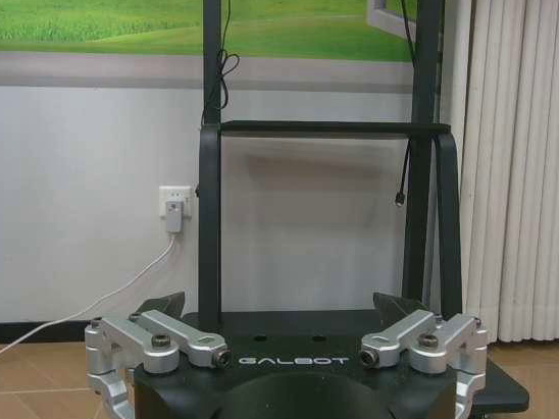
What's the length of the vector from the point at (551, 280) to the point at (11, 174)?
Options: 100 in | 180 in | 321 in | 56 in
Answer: 56 in
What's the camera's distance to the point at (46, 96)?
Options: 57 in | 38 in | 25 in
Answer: 38 in
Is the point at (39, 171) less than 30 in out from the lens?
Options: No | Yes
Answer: No
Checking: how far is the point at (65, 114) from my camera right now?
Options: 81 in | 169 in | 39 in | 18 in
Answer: 39 in
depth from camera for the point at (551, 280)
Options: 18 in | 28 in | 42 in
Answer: 42 in
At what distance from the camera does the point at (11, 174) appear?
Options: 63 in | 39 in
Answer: 39 in
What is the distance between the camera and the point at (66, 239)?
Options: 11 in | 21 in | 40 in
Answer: 40 in
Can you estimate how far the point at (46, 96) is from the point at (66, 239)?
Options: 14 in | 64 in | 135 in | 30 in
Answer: 14 in
